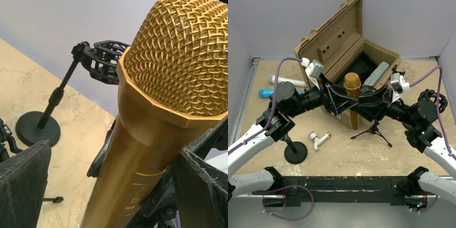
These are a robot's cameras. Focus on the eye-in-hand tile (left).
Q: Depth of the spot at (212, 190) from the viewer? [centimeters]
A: 8.3 centimeters, roughly.
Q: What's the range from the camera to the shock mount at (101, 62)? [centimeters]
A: 41.9 centimeters from the camera.
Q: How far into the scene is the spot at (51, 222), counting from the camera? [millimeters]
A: The depth is 513 millimeters.
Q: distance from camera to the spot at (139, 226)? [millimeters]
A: 580 millimeters, roughly.
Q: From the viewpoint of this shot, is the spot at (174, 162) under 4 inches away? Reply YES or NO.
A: NO.
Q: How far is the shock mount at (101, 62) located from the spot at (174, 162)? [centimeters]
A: Around 31.1 centimeters, point to point.
